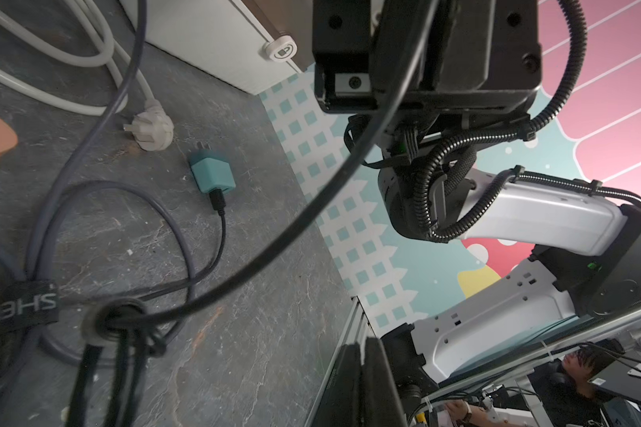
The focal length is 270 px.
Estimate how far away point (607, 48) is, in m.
0.593
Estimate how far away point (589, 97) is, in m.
0.601
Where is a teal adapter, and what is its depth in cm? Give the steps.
Location: (211, 171)
Endpoints: (193, 175), (227, 161)
Size in pixels = sqrt((227 - 193)**2 + (175 - 161)**2) = 37 px
Physical size ~ 4.3 cm
Distance = focal length * physical size / size in pixels = 270 * 4.3 / 37 = 31.4 cm
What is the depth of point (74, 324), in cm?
15.9
